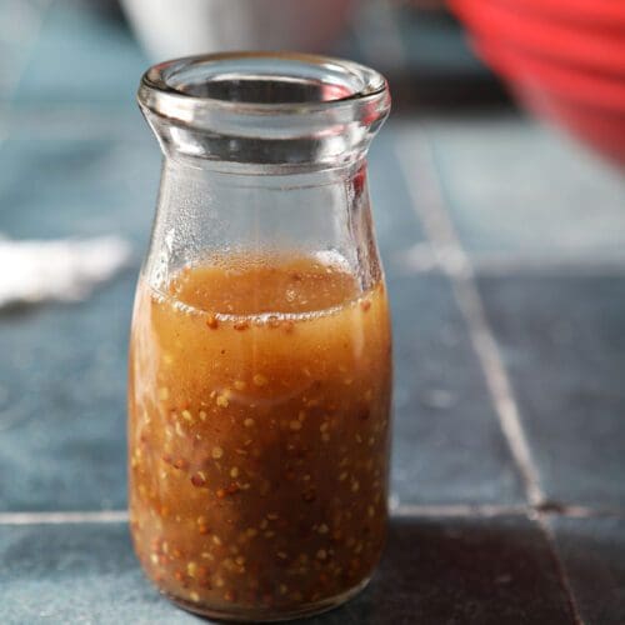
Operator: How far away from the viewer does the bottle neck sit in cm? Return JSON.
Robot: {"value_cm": 42.6}
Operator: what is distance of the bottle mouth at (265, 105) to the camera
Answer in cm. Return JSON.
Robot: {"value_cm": 40.2}
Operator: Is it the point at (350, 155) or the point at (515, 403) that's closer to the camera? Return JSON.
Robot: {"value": "point at (350, 155)"}
